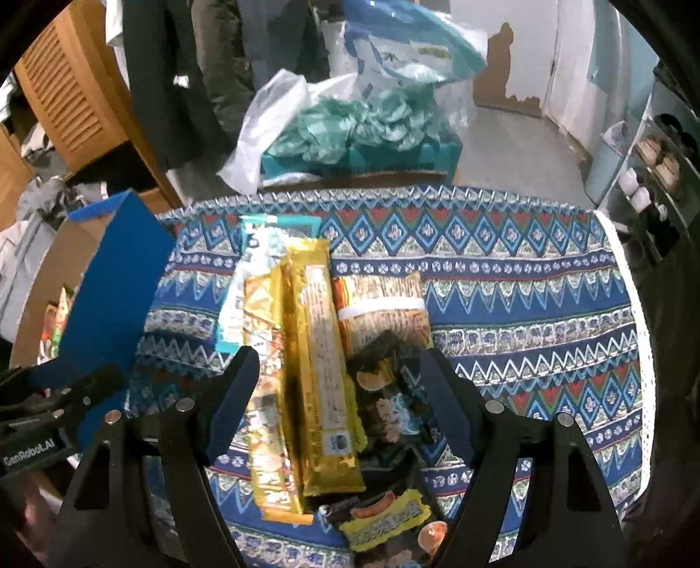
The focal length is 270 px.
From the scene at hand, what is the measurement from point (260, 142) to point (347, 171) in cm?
16.0

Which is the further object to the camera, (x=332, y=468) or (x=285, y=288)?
(x=285, y=288)

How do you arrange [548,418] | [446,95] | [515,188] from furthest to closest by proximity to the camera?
[515,188] → [446,95] → [548,418]

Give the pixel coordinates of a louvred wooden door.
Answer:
[65, 87]

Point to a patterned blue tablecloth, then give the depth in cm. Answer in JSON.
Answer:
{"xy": [524, 279], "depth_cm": 24.6}

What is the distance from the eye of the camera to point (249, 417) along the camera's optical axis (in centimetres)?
18.1

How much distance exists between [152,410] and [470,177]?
110.4 centimetres

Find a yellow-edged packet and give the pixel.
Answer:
(386, 520)

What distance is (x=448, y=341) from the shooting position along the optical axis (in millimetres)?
233

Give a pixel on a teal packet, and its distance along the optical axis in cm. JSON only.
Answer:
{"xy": [254, 261], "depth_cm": 26.4}

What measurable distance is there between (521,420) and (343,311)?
0.170 meters

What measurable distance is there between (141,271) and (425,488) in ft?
1.197

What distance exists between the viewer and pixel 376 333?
207 millimetres

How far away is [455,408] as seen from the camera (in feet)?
0.243

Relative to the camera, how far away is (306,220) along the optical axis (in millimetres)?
300

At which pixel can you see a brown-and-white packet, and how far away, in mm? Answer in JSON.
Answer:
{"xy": [386, 306], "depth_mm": 211}

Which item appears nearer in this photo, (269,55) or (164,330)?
(164,330)

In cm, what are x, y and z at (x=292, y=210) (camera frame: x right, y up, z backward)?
(-5.6, 8.6, -31.1)

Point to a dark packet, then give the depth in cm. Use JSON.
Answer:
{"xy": [389, 393], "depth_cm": 19.3}

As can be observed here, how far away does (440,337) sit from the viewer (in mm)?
236

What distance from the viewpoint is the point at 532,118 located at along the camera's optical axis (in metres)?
1.093

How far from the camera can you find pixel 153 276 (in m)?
0.288

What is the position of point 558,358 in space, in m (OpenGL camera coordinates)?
(0.222, -0.076, -0.197)
